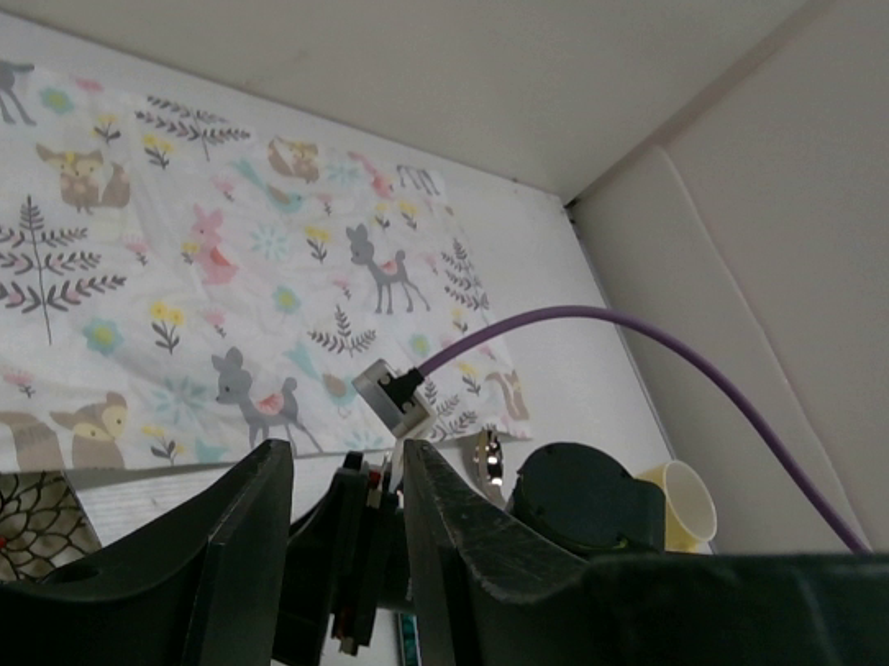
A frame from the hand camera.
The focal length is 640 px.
> Please say distance from gripper finger tip until the cloth at column 151, row 281. (in metres) Return JSON.
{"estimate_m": 0.382}
